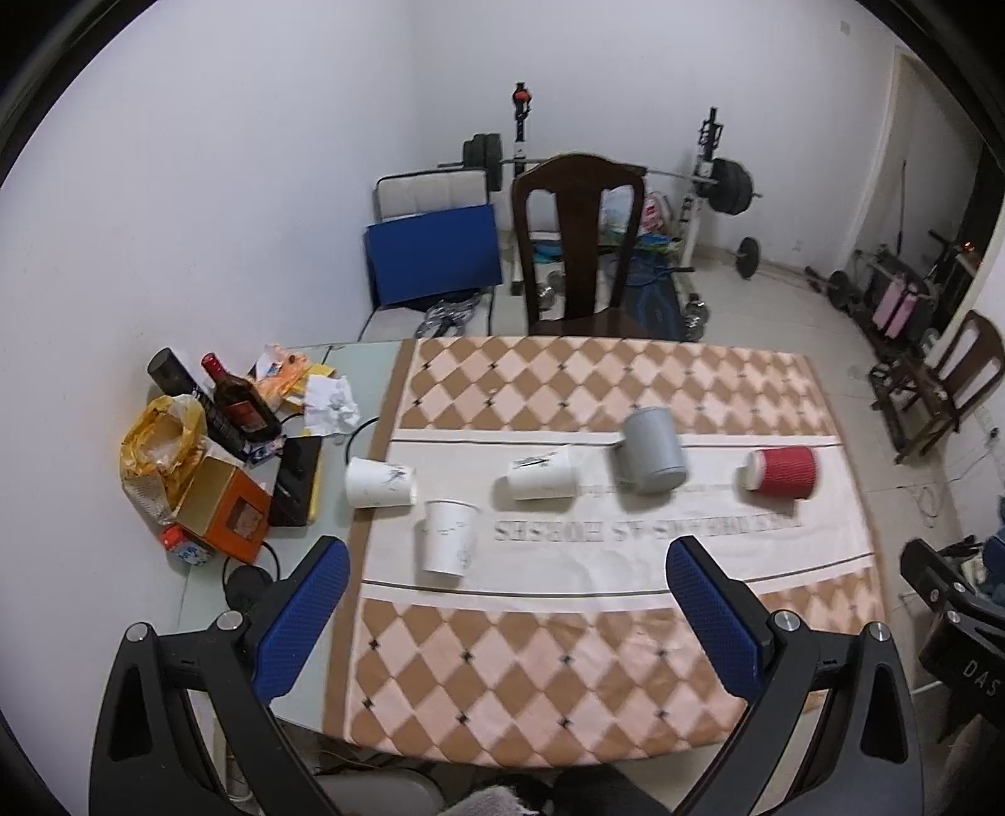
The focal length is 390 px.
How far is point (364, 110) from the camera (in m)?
0.883
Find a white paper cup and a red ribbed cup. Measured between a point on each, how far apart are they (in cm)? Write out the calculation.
White paper cup: pixel (541, 483), depth ≈ 48.4 cm
Red ribbed cup: pixel (781, 474), depth ≈ 45.3 cm
Difference in the image plane ≈ 35.6 cm
Depth difference = 48.4 - 45.3 = 3.1 cm
Distance = sqrt(difference in the image plane^2 + depth difference^2) = sqrt(35.6^2 + 3.1^2) = 35.7 cm
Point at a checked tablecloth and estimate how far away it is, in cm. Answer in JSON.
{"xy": [603, 641], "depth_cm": 40.8}
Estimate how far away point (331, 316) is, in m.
0.971
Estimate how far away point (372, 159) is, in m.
1.038
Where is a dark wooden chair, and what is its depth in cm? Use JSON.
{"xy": [578, 245], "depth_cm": 104.5}
